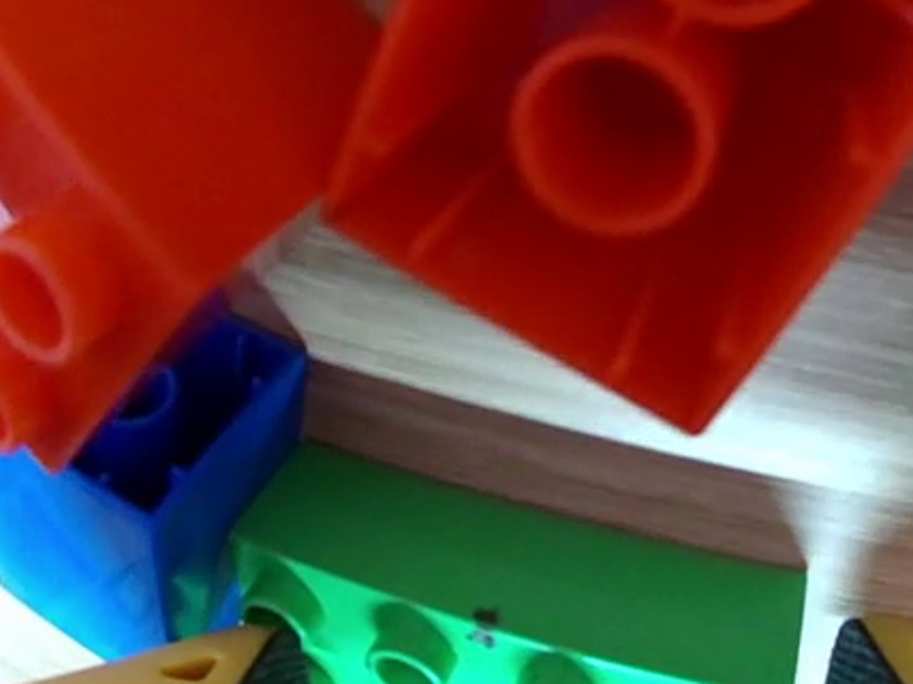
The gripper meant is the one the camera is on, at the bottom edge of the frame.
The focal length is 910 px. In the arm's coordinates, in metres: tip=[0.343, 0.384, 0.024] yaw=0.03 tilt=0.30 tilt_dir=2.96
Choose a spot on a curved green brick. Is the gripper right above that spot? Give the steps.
Curved green brick: pixel (569, 657)
Going straight down, the gripper lands at: (576, 674)
Error right in the image ≈ 0.000 m
Error up in the image ≈ 0.007 m
Image right, in the arm's axes = (cos(yaw), sin(yaw)) = (cos(0.03), sin(0.03)) = (1.000, 0.030)
Image up, in the arm's axes = (-sin(yaw), cos(yaw)) = (-0.030, 1.000)
Move = error right * image right + error up * image up = 0.000 * (1.000, 0.030) + 0.007 * (-0.030, 1.000) = (0.000, 0.007) m
Goal = tip + move = (0.343, 0.384) + (0.000, 0.007) = (0.343, 0.391) m
Length of the move = sqrt(0.000^2 + 0.007^2) = 0.007 m
Lined up (within 0.02 m)? 0.007 < 0.02, so yes
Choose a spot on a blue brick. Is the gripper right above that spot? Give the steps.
Blue brick: pixel (107, 543)
Going straight down, the gripper lands at: (576, 674)
Error right in the image ≈ -0.044 m
Error up in the image ≈ 0.020 m
Image right, in the arm's axes = (cos(yaw), sin(yaw)) = (cos(0.03), sin(0.03)) = (1.000, 0.030)
Image up, in the arm's axes = (-sin(yaw), cos(yaw)) = (-0.030, 1.000)
Move = error right * image right + error up * image up = -0.044 * (1.000, 0.030) + 0.020 * (-0.030, 1.000) = (-0.045, 0.019) m
Goal = tip + move = (0.343, 0.384) + (-0.045, 0.019) = (0.298, 0.403) m
Length of the move = sqrt((-0.045)^2 + 0.019^2) = 0.049 m
Lined up (within 0.02 m)? 0.049 >= 0.02, so no
